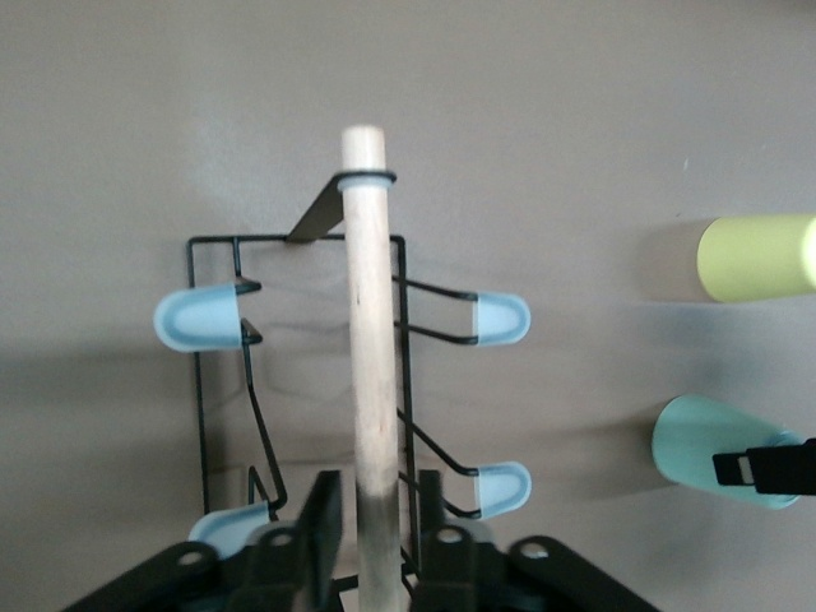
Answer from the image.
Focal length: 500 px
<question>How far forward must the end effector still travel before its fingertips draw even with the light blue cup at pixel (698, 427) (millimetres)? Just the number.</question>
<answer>209</answer>
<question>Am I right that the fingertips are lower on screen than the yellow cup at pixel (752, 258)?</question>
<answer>yes</answer>
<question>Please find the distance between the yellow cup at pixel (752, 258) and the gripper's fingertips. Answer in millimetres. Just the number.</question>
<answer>353</answer>
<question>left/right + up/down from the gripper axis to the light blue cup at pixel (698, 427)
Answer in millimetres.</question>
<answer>right by 229 / down by 45</answer>
